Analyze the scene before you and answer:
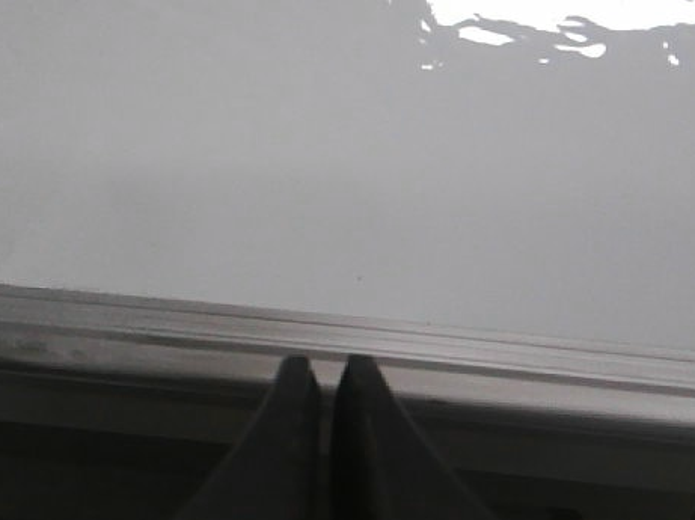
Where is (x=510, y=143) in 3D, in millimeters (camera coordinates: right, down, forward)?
(42, -30, 191)

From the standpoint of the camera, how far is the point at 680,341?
187mm

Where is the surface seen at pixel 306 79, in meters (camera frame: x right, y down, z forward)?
(-0.011, -0.048, 0.195)

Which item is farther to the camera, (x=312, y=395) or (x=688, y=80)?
(x=688, y=80)

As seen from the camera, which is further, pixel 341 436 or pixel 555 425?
pixel 555 425

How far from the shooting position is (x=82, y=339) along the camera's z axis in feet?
0.61

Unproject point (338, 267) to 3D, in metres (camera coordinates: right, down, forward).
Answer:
(-0.002, 0.002, 0.191)

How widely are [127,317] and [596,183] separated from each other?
0.12m

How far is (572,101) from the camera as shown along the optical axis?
19.2 centimetres

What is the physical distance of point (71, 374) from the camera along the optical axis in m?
0.18

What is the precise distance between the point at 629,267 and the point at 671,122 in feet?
0.13

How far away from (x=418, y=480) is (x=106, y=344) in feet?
0.41

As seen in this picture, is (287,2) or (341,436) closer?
(341,436)

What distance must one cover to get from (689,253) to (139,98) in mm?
147

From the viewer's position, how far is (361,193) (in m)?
0.19

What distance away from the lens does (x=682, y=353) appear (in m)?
0.19

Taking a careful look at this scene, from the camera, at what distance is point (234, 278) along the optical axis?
19.2cm

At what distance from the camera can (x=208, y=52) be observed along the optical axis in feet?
0.65

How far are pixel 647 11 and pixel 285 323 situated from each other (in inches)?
4.88

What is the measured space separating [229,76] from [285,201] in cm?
3.8

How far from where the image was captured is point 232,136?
0.20 metres
